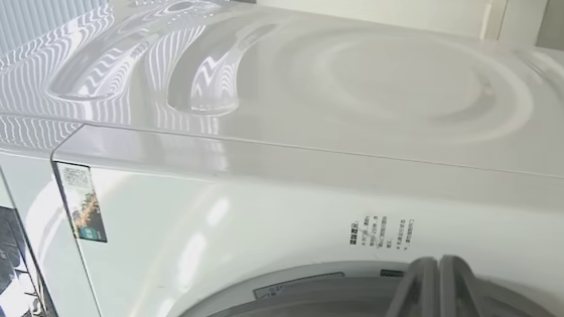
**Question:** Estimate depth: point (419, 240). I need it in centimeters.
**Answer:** Roughly 37.6 centimetres from the viewpoint.

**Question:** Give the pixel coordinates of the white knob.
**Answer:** This image doesn't seem to have a white knob in it.

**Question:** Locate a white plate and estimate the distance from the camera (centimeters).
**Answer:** I don't see the white plate anywhere in the frame.

